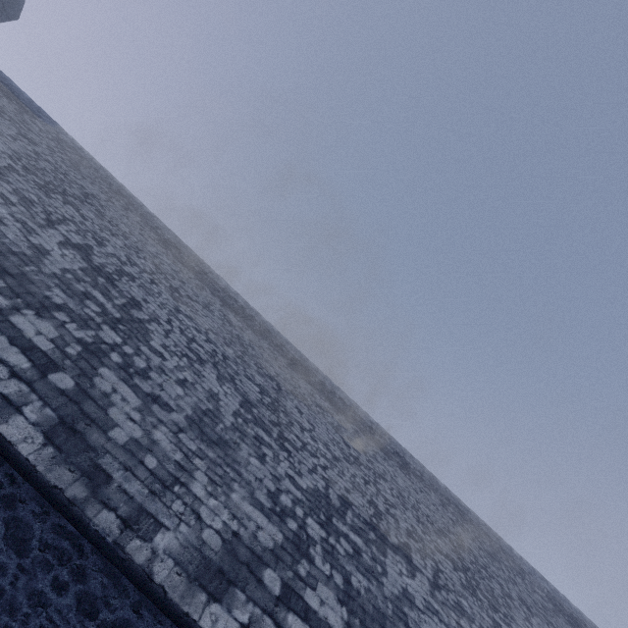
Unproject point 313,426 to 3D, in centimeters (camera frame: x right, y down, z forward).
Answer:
(-1, 335, 935)

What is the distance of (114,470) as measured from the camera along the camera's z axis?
4.43 m

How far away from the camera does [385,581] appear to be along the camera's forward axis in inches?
252

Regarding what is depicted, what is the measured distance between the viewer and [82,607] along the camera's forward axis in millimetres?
3648

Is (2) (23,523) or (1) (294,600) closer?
(2) (23,523)

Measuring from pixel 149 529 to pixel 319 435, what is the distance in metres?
5.58

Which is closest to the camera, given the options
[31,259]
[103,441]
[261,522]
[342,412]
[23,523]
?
[23,523]

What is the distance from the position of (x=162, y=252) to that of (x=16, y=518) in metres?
8.88

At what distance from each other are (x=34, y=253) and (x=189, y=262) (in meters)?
5.80

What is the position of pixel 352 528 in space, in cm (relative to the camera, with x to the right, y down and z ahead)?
(86, 478, 700)

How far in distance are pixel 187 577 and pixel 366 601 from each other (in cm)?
356

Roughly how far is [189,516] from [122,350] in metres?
3.38

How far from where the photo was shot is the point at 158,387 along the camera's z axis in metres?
6.19

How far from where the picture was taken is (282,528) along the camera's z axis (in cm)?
566

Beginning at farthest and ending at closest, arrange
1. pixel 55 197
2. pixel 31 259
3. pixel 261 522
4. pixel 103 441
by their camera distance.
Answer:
pixel 55 197 → pixel 31 259 → pixel 261 522 → pixel 103 441

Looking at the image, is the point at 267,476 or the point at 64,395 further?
the point at 267,476

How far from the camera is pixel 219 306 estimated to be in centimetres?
1115

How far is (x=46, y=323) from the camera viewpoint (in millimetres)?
5453

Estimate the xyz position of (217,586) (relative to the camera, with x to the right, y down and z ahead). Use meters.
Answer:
(-1.30, 3.66, 4.22)

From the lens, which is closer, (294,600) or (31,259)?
(294,600)

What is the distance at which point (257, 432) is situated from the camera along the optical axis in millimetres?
7316

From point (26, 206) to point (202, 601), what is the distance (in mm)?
8995

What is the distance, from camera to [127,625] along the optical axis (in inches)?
146
